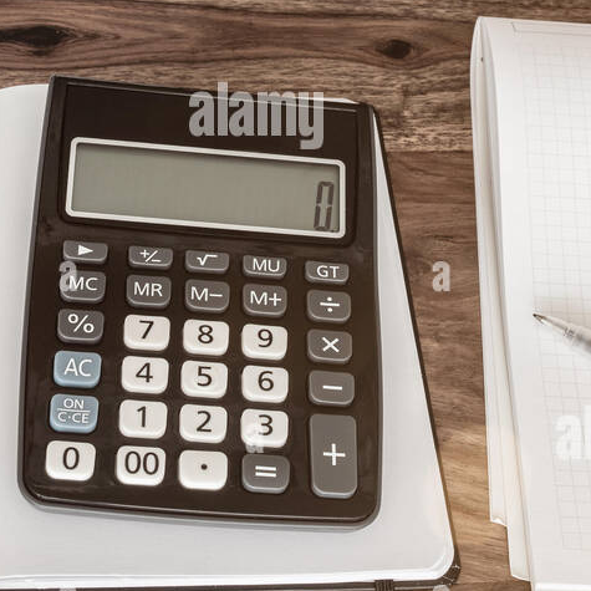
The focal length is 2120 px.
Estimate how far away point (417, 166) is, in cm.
71.9
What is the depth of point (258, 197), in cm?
67.7
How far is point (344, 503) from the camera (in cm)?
62.0
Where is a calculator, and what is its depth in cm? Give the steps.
Position in the image: (202, 307)
Edges: (189, 91), (218, 518)
Size in pixels = √((218 − 189)² + (518 − 91)²) = 428 px
Physical size ≈ 13.1 cm
Distance = focal length × physical size / size in pixels = 2120 × 13.1 / 428 = 64.9 cm
